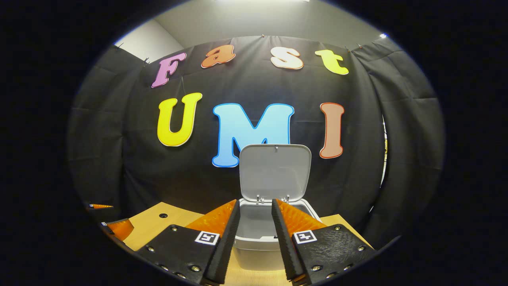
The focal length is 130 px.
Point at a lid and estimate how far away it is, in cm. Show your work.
Pixel: (274, 163)
Endpoints: (239, 172), (309, 172)
Apparent size = 309 - 239 = 70 px
Physical size ≈ 18.3 cm
Depth = focal length × physical size / apparent size = 130 × 18.3 / 70 = 34.0 cm
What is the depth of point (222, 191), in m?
0.535
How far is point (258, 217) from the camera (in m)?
0.344
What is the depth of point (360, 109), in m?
0.467
